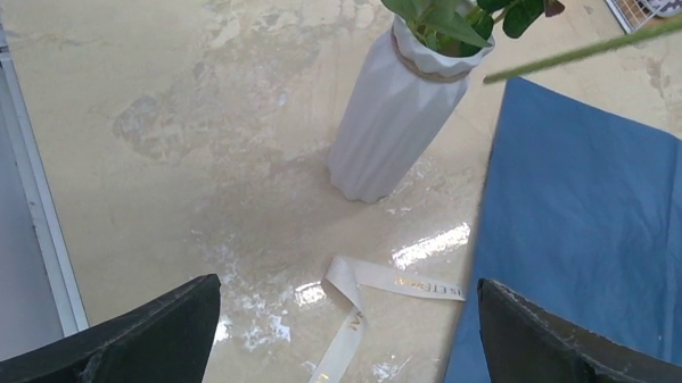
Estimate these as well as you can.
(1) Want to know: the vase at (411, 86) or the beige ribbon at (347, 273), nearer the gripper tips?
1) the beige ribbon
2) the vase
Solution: 2)
